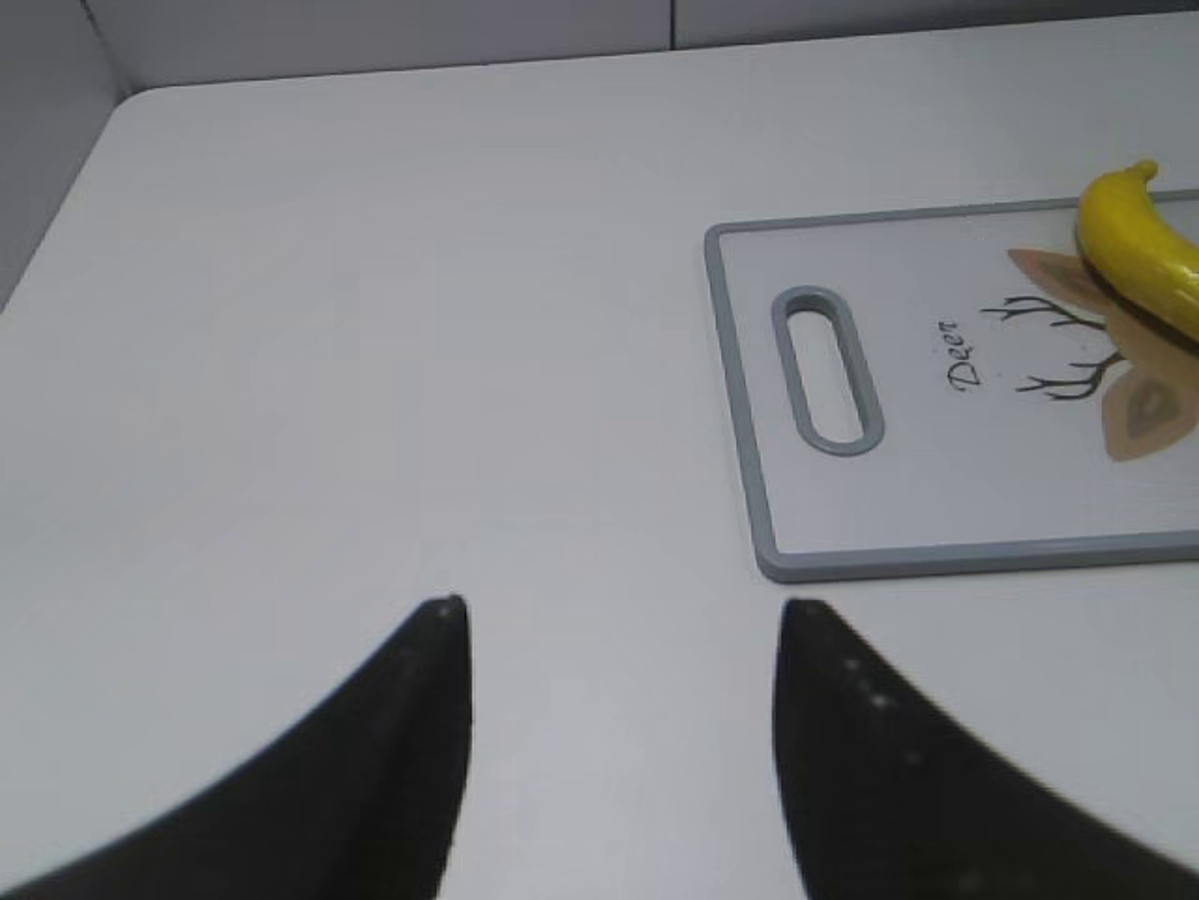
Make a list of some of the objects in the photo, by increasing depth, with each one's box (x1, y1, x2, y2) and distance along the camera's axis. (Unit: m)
- gray cutting board: [706, 201, 1199, 583]; 0.421 m
- yellow banana: [1077, 161, 1199, 341]; 0.457 m

